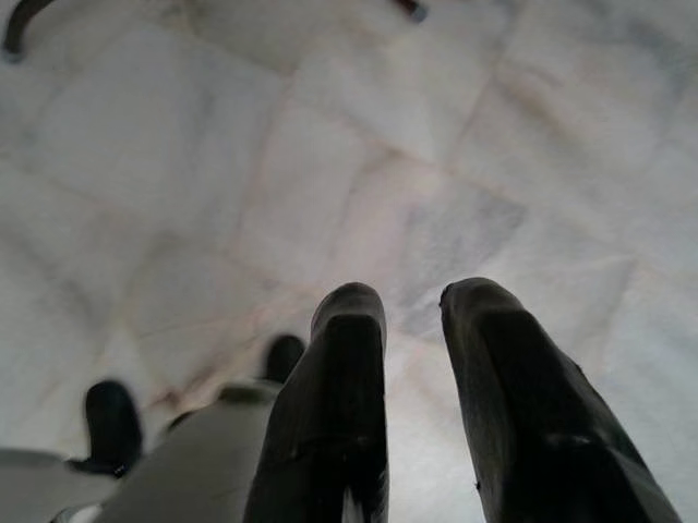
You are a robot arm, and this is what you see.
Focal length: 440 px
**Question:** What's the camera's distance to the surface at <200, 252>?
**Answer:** Somewhere near 658 mm.

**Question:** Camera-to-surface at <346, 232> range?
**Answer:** Depth: 666 mm.

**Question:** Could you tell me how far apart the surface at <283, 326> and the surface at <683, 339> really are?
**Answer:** Straight line: 609 mm.

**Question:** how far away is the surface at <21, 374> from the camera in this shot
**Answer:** Close to 635 mm.

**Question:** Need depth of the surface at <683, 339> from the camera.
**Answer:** That's 658 mm.

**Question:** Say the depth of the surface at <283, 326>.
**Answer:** Depth: 649 mm.

